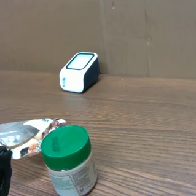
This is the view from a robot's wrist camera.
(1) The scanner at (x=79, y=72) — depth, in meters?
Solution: 0.580
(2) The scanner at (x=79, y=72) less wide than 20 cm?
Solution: yes
